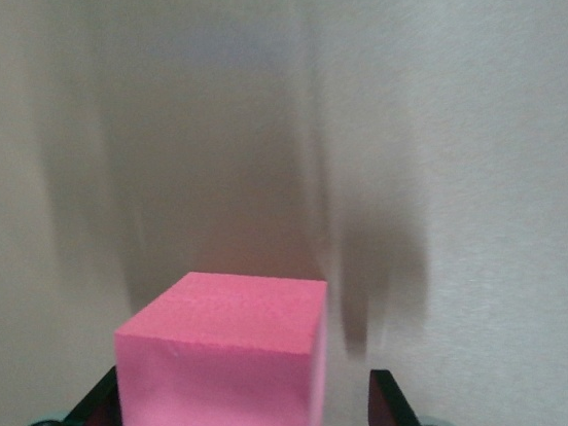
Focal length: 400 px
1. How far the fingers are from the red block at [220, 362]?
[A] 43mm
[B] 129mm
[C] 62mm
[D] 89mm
[C] 62mm
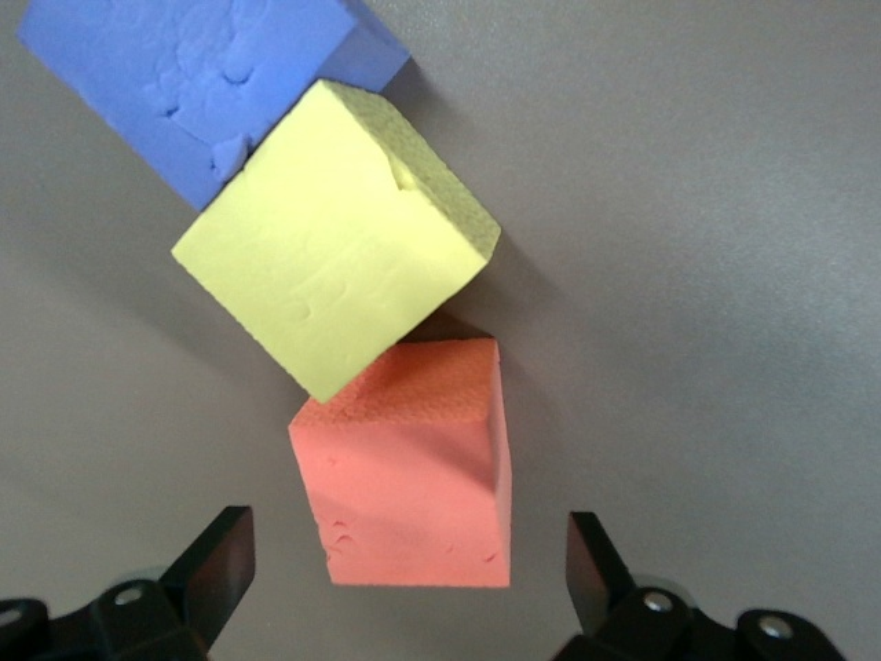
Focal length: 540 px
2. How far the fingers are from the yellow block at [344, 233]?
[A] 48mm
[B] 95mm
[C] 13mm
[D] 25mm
[B] 95mm
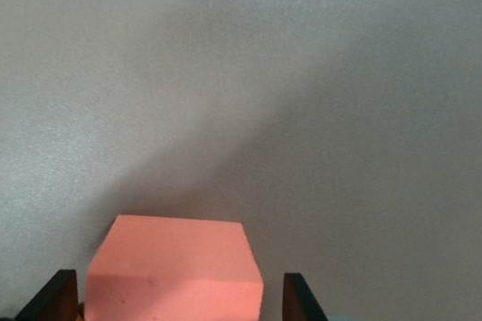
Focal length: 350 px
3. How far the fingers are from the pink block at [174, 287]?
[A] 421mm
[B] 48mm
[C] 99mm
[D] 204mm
[B] 48mm
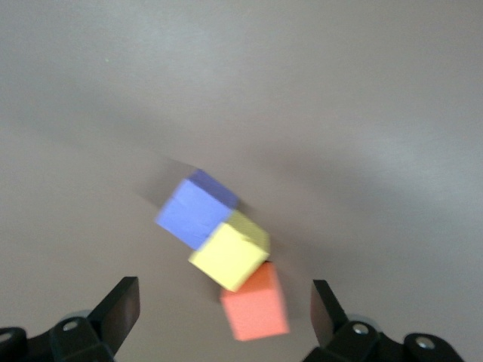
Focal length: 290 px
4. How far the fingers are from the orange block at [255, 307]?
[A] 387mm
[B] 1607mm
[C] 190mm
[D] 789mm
[C] 190mm
